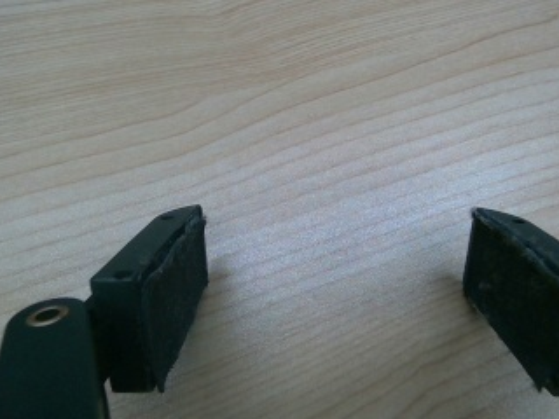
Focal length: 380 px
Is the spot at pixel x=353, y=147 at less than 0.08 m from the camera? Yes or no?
no

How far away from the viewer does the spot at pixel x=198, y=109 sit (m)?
0.143 m, roughly.

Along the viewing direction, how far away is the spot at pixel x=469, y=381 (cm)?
Roughly 9.8 cm.

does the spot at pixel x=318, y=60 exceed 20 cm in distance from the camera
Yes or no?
no

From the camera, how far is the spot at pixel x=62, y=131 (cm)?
13.9 cm.

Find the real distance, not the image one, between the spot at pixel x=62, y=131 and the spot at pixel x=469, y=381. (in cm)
Close to 15.4 cm.

